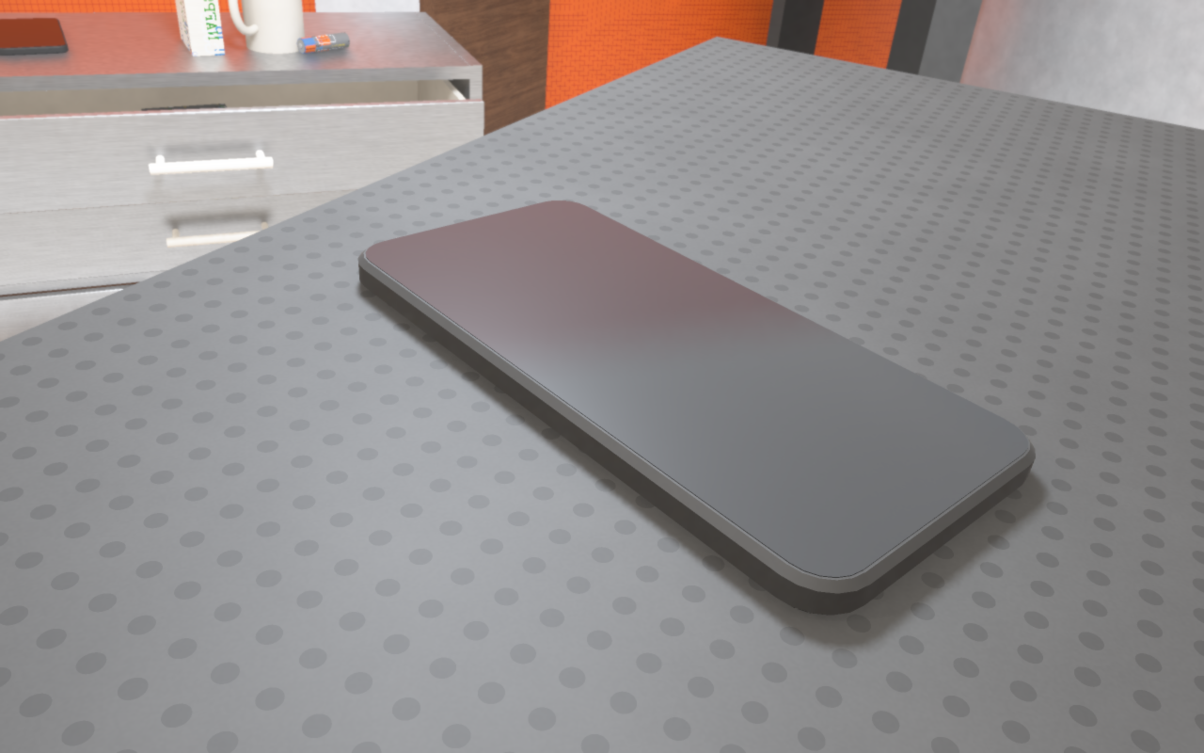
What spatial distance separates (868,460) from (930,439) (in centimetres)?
1.7

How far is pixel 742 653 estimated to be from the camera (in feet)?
0.49

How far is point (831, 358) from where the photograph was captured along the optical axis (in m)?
0.22

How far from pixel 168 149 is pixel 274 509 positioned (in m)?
0.96

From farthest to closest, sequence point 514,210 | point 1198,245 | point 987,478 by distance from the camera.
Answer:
point 1198,245 → point 514,210 → point 987,478

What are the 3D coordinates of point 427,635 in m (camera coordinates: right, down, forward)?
(-0.027, 0.041, 0.148)

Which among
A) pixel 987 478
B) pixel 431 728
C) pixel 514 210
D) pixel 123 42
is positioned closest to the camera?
pixel 431 728

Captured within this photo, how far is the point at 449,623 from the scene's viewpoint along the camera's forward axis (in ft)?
0.49

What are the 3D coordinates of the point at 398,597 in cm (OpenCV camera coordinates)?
(-3.3, 3.6, 15.5)

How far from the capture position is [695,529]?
0.17 m

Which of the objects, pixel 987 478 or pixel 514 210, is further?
pixel 514 210

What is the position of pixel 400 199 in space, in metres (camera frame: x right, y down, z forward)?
(-0.064, -0.056, 0.298)

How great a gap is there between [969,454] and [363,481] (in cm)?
11.9

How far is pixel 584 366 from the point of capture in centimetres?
20.5

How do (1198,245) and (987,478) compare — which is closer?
(987,478)

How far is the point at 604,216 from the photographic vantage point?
10.92 inches

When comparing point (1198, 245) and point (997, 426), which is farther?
point (1198, 245)

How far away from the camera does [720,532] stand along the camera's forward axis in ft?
0.54

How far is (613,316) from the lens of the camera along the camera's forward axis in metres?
0.23

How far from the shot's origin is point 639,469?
178 millimetres

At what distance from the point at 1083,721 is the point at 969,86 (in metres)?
0.41

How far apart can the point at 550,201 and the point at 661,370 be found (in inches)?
3.84

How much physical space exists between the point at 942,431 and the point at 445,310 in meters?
0.11
